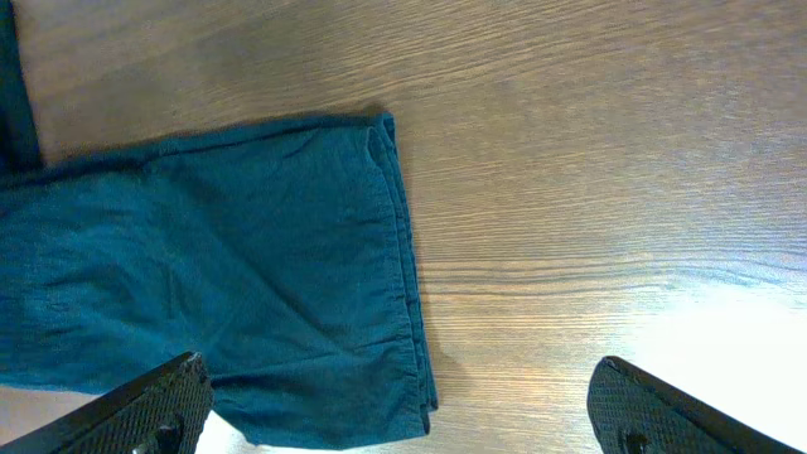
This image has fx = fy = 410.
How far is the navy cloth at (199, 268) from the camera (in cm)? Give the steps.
Physical size ~ 29.5 cm
Edge pixels: (180, 137), (222, 416)
Size in pixels = sqrt((222 - 180)**2 + (416 - 137)**2) = 282 px
Depth = focal length * physical size / size in pixels = 410 * 29.5 / 282 = 42.9 cm
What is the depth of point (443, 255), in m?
0.345
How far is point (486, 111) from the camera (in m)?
0.319
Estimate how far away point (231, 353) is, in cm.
42.1
